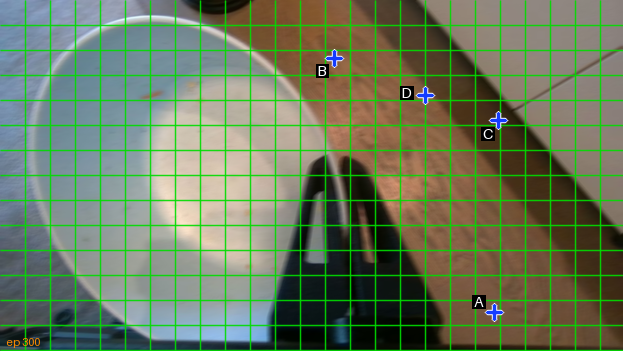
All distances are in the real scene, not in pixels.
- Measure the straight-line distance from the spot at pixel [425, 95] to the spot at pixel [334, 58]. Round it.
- 23 cm.
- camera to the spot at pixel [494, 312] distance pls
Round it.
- 64 cm.
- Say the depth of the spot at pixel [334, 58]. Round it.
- 73 cm.
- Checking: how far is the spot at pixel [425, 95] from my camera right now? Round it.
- 71 cm.
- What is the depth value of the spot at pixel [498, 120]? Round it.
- 70 cm.
